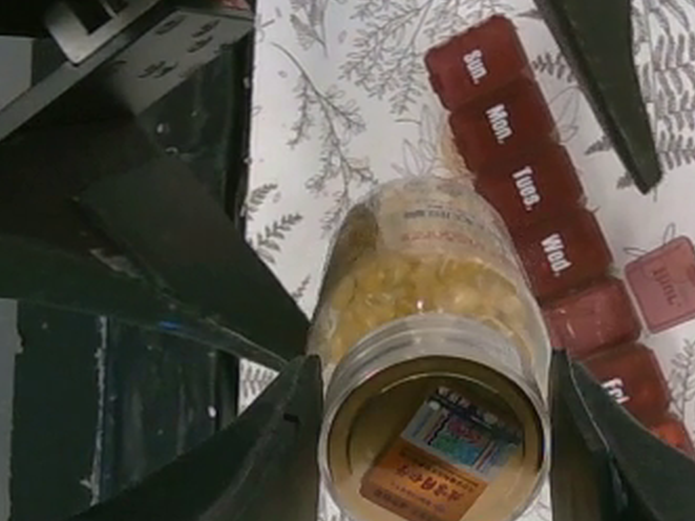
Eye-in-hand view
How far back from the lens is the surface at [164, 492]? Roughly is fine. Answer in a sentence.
The camera is 3 inches from the surface at [164, 492].
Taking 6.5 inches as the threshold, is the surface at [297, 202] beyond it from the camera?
yes
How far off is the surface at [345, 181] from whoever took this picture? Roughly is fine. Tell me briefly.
About 15 inches.
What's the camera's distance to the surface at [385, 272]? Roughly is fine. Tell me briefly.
Depth: 6 inches.
